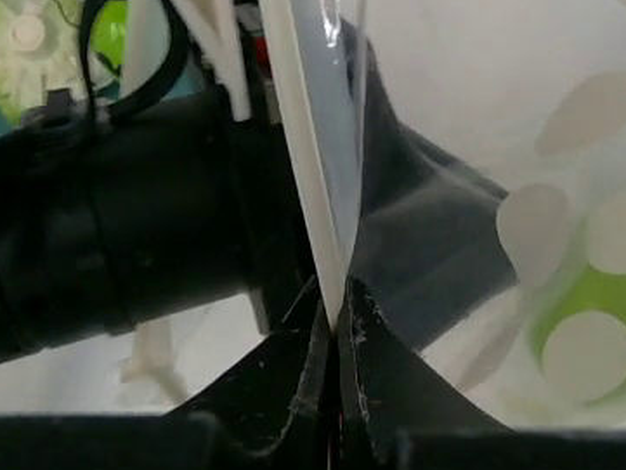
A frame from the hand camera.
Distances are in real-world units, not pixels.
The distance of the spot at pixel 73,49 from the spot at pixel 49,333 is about forty-three centimetres.
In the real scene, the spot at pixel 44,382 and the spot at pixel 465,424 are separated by fifty-four centimetres, point to point.
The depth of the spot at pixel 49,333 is seventeen centimetres.
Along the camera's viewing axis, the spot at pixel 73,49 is fifty-four centimetres out.
